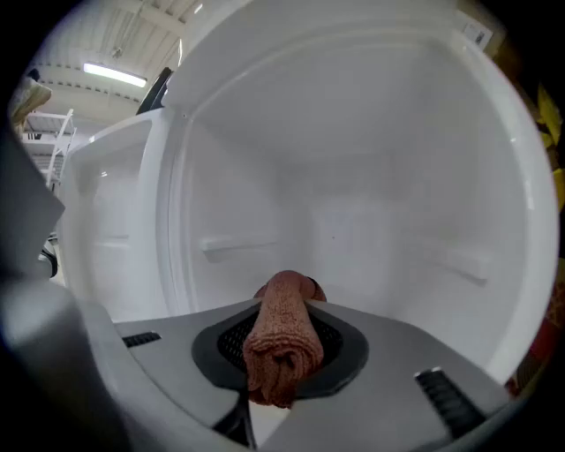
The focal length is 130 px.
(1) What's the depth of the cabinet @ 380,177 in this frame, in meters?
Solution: 0.163
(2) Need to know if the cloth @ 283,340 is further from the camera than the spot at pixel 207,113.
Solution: no
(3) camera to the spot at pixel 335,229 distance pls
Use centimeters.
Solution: 19.8
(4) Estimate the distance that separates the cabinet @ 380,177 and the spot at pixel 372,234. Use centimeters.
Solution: 8.4
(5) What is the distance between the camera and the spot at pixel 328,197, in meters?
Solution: 0.202
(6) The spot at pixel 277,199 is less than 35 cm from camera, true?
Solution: yes
